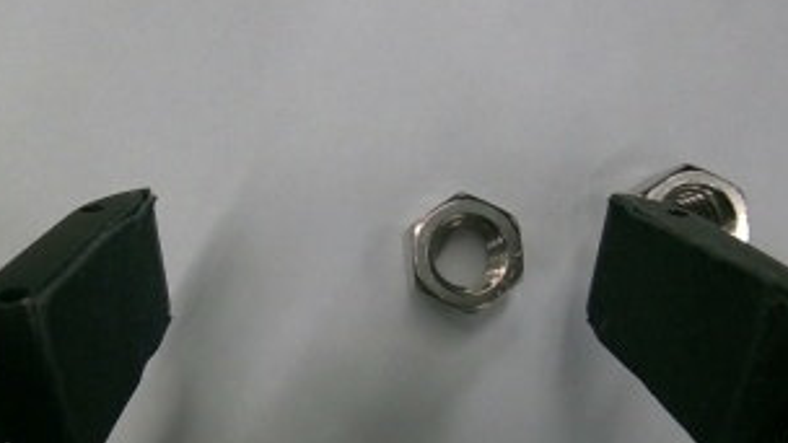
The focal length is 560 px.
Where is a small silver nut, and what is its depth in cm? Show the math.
Position in the image: (462, 211)
Opposite edges: (466, 195), (466, 312)
Size in the image = 312 - 195 = 117 px
Physical size ≈ 2.2 cm
Depth = focal length · physical size / size in the image = 560 · 2.2 / 117 = 10.5 cm
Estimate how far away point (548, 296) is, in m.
0.117
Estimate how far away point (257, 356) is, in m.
0.116
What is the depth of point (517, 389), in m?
0.116
